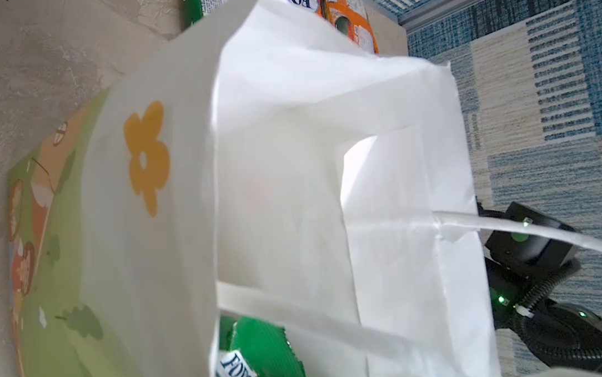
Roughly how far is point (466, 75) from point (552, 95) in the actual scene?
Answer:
About 14.3 cm apart.
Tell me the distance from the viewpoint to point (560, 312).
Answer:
It's about 46.7 cm away.
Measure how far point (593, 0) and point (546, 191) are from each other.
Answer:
About 29.0 cm, straight-line.
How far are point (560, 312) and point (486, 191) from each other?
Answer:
I'd say 38.6 cm.
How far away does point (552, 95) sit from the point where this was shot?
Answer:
It's roughly 77.6 cm from the lens.
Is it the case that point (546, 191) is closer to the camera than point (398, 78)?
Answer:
no
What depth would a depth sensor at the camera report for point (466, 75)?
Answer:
It's roughly 85.9 cm from the lens.
